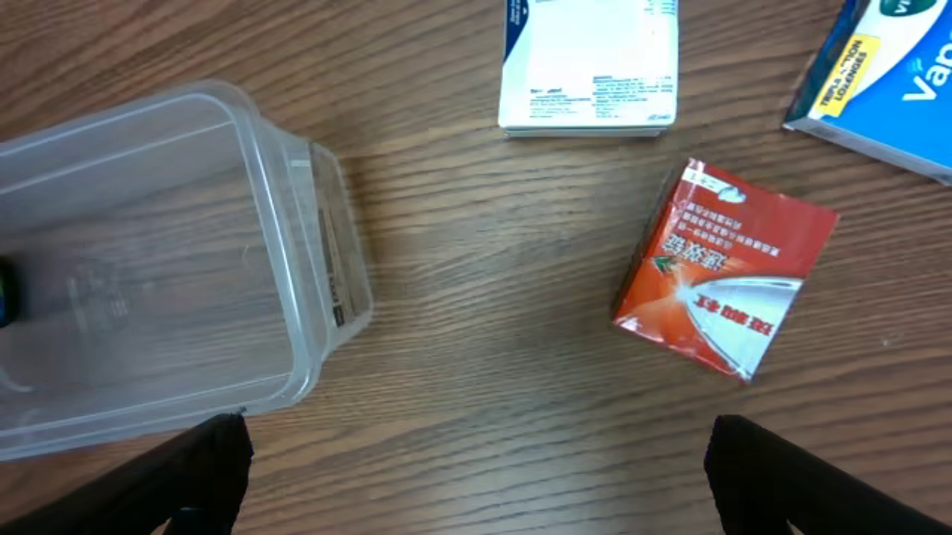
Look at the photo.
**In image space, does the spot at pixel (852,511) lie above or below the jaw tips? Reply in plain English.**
The spot at pixel (852,511) appears below the jaw tips in the image.

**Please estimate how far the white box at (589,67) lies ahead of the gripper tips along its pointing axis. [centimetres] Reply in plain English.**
Moving straight along its axis, the tool tip reaches the level of the white box at (589,67) after 16.3 cm.

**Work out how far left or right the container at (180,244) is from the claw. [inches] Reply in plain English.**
I need to move sideways to line up with the container at (180,244), and the move is 7.4 in to the left.

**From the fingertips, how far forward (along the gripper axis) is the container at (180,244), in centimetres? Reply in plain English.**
The axial distance from the jaws to the container at (180,244) is 21.2 cm.

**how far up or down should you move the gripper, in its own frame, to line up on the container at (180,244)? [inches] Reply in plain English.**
The up/down offset of the container at (180,244) from the tool axis, in the gripper's own frame, is 1.7 in down.

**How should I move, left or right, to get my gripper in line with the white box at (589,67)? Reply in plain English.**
The lateral correction needed for the white box at (589,67) is to the right.

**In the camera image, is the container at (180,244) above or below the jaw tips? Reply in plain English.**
The container at (180,244) appears above the jaw tips in the camera image.

